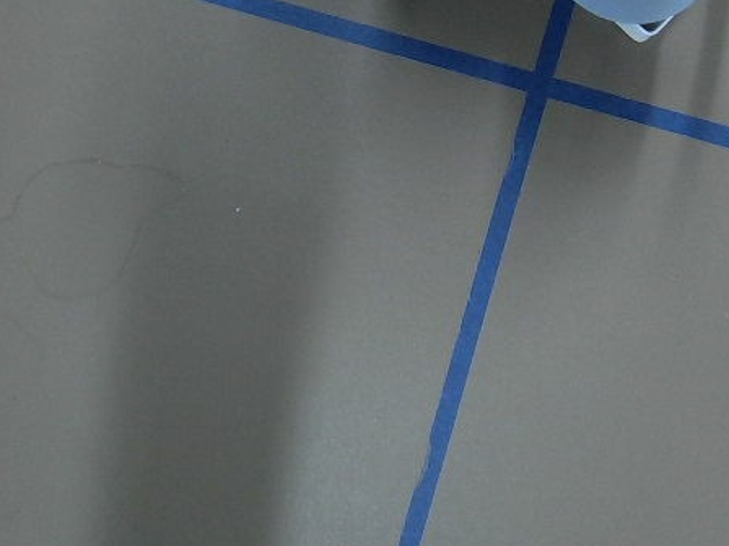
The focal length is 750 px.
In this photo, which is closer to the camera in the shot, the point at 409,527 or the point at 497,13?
the point at 497,13

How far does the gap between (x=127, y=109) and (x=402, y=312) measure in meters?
0.163

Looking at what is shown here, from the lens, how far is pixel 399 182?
0.358 m

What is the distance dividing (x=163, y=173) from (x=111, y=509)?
0.166 meters

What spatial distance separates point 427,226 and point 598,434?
0.431 feet

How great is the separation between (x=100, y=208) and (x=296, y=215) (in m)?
0.094

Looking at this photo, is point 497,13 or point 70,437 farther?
point 70,437

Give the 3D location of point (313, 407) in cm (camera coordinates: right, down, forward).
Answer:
(-2.5, 6.5, 37.0)

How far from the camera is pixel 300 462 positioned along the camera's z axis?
37.3 cm

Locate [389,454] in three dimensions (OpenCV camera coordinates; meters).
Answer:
(0.012, 0.088, 0.371)

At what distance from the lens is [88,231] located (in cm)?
36.3

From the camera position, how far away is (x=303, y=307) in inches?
14.37

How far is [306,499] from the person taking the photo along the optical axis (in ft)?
1.228

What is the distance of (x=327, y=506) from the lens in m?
0.375

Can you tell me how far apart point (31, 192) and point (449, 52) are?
21.0 centimetres

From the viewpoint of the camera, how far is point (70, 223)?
0.363m

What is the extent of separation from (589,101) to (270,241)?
0.547 ft

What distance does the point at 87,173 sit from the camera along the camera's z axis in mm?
360

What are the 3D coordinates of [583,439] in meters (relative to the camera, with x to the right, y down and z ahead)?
(0.107, 0.081, 0.368)

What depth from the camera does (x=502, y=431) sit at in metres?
0.368
